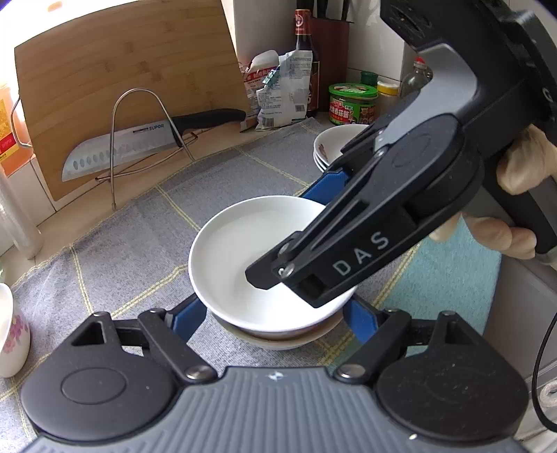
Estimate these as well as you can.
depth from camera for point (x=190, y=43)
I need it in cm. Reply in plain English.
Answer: Roughly 31.1 cm.
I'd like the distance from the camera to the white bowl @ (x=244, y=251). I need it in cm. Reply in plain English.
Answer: It's 19.6 cm away.
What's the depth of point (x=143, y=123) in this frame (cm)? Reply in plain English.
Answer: Roughly 30.4 cm from the viewpoint.
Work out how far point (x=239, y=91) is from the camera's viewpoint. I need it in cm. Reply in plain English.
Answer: The camera is 39.5 cm from point (x=239, y=91).
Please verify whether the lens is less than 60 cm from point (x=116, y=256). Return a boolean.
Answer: true
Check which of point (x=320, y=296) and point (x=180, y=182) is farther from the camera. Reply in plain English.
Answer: That's point (x=180, y=182).
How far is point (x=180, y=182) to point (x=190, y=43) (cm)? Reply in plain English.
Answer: I get 22.7 cm.
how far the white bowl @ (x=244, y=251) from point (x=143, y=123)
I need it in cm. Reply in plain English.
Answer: Somewhere around 25.5 cm.
